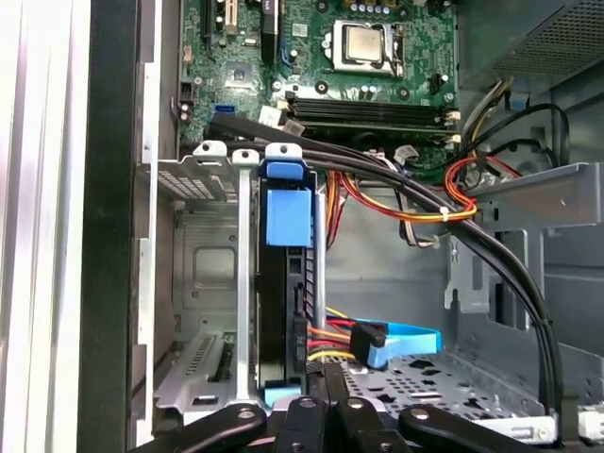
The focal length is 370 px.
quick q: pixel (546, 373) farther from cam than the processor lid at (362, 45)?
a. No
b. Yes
a.
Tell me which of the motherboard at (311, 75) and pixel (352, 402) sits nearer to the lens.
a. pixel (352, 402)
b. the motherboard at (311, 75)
a.
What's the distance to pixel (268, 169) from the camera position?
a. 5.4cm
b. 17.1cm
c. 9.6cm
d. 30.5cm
b.
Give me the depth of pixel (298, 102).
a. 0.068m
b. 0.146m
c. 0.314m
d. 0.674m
c.
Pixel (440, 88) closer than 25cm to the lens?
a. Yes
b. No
b.
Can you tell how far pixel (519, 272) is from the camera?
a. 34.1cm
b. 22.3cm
b.
